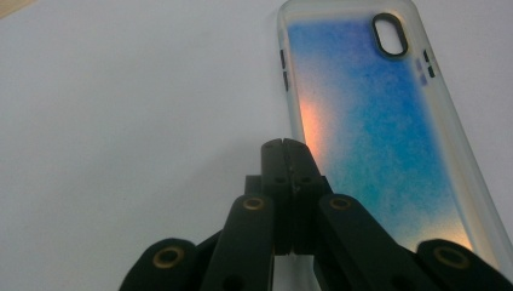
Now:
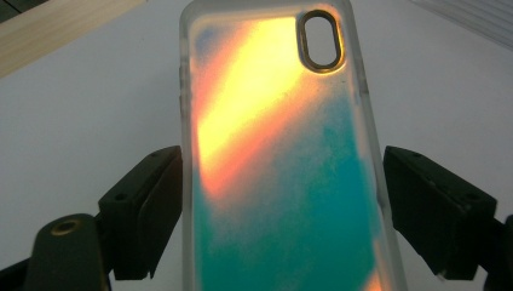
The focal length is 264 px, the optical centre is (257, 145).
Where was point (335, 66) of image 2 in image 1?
moved
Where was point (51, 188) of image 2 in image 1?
[56, 203]
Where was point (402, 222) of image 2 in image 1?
on the gripper
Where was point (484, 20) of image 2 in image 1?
out of view
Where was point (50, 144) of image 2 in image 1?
[48, 136]
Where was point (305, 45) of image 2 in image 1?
moved
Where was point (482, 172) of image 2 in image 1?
out of view
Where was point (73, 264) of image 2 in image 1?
on the gripper
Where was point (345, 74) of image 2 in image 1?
moved
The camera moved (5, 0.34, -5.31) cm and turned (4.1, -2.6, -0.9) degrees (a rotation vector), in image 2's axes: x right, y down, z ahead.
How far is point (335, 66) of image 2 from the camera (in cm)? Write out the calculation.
Match in image 1: it moved, so can't triangulate
Depth ~ 9.4 cm
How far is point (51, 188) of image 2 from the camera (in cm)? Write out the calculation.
Match in image 1: (56, 203)
Lens distortion: small
With the camera's turn undone = (56, 203) rotated by (-4.1, 2.6, 0.9) degrees = (70, 218)
Disparity in y = 218 - 188 = 30 px
Pixels from centre = 218 - 145 = 73 px
Depth = (focal length * move down - pixels from centre * move ahead) / disparity = (264 * 0.34 - 73 * (-5.31)) / 30 = (89.76 - (-387.63)) / 30 = 477.39 / 30 = 15.9 cm
